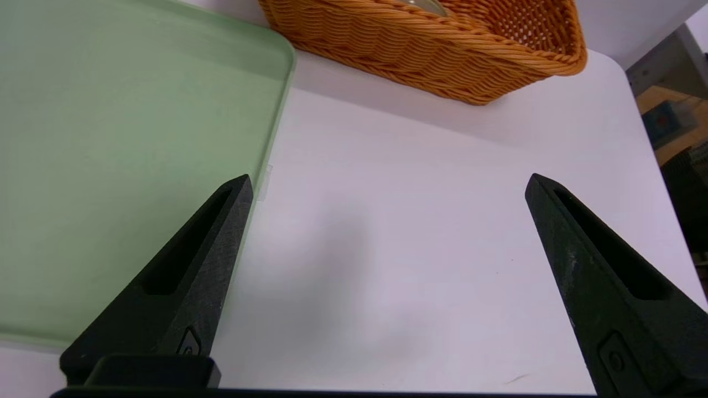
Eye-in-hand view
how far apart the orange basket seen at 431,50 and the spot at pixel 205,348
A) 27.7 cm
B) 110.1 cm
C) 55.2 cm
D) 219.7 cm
A

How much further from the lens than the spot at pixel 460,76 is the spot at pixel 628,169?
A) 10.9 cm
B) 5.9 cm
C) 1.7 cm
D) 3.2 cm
B

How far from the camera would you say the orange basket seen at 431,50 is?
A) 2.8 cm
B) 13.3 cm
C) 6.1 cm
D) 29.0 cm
D

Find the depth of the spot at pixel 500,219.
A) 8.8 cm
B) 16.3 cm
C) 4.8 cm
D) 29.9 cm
D

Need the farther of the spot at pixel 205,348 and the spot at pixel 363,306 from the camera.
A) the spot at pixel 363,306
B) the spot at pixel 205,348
A

